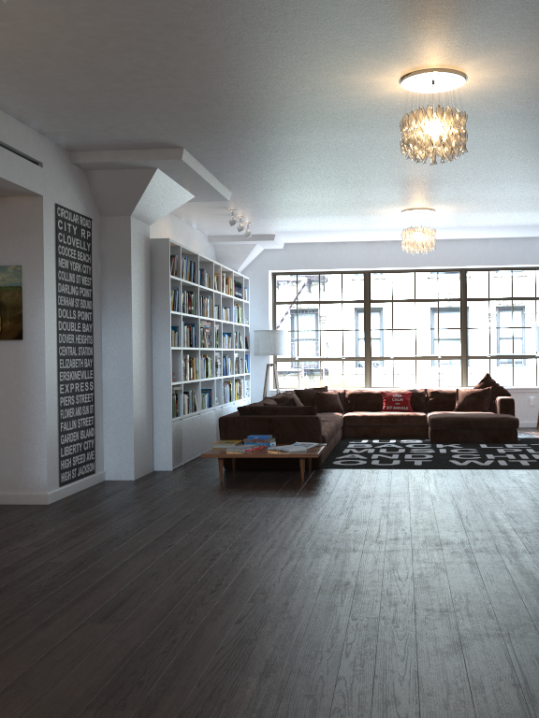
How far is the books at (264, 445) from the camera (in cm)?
840.8
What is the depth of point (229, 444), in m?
8.35
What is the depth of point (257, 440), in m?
8.39
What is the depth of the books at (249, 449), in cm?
801.3
